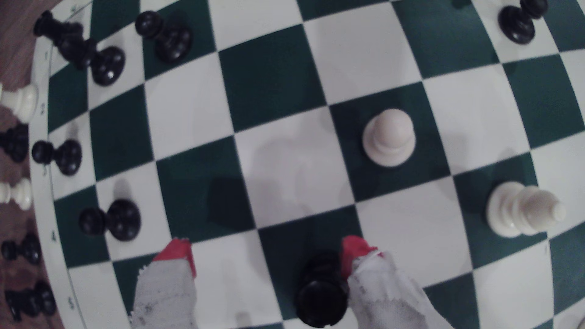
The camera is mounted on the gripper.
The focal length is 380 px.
- closer to camera (the spot at pixel column 493, row 55 vs the spot at pixel column 68, row 246): spot at pixel column 493, row 55
- closer to camera (the spot at pixel column 216, row 51 vs the spot at pixel column 519, row 93): spot at pixel column 519, row 93
- the spot at pixel column 325, row 106 depth (from camera) (centimetres): 14
- range to the spot at pixel column 263, row 176 (centimetres): 14
- Euclidean the spot at pixel column 493, row 55–the spot at pixel column 325, row 106 (centimetres): 7
